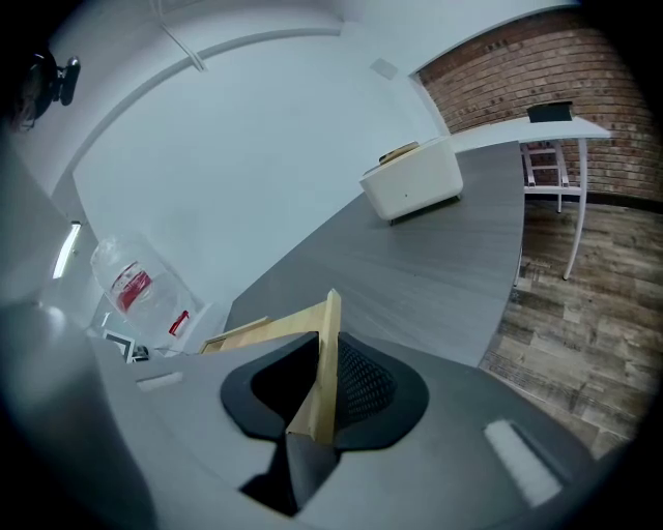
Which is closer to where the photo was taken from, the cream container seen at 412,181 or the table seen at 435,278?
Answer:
The table.
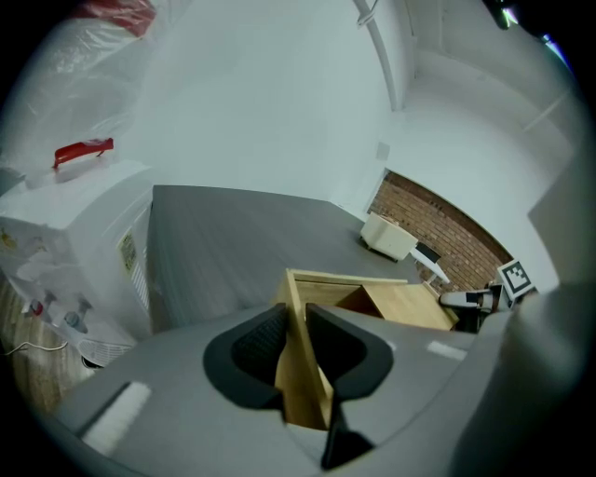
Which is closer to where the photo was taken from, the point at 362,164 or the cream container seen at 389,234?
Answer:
The cream container seen at 389,234.
